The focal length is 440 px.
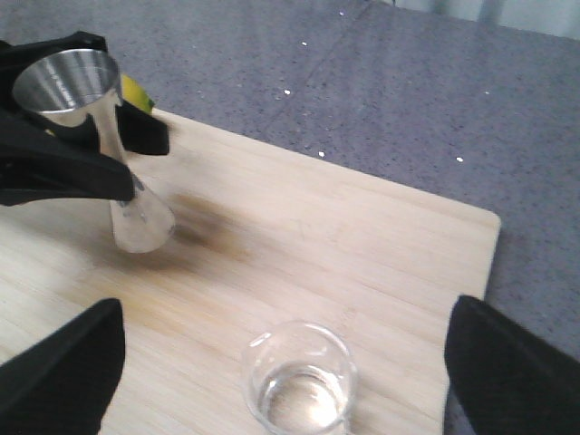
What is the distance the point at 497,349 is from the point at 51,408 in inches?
3.50

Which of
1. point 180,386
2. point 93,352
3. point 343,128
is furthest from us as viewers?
point 343,128

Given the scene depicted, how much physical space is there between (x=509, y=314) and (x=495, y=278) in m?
0.027

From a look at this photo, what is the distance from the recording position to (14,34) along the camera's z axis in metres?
0.558

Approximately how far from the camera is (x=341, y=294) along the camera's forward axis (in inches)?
11.12

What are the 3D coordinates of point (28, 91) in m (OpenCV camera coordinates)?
(-0.118, -0.052, 0.198)

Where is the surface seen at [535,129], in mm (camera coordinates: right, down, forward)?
(224, -73, 415)

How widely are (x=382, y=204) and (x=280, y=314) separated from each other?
0.118m

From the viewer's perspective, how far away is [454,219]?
1.049ft

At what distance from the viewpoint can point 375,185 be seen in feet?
1.136

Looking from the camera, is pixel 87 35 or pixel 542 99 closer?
pixel 87 35

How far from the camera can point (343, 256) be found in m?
0.303

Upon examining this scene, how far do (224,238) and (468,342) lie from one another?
228 mm

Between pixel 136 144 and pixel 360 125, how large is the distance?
239 millimetres

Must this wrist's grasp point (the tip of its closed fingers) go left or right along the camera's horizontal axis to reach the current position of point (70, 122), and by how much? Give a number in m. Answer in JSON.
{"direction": "left", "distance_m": 0.098}

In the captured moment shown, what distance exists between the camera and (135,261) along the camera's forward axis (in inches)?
12.03

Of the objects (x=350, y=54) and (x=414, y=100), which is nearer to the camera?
(x=414, y=100)

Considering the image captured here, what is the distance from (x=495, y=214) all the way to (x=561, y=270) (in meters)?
0.057

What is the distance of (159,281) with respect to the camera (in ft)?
0.966

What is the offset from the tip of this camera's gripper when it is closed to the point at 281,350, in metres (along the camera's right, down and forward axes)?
(-0.008, 0.051, 0.142)

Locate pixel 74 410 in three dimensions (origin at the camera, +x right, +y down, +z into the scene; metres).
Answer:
(-0.044, 0.041, 0.091)

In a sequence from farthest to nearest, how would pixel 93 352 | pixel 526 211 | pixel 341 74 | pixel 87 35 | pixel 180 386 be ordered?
pixel 341 74 → pixel 526 211 → pixel 87 35 → pixel 180 386 → pixel 93 352

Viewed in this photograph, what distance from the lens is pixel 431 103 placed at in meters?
0.446

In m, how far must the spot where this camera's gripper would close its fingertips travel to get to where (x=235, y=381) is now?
0.151

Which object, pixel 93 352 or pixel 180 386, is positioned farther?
pixel 180 386

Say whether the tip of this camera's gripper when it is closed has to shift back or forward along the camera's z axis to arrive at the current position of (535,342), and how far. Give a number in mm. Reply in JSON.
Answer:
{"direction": "back", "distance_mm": 26}

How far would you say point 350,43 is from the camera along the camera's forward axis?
0.528 meters
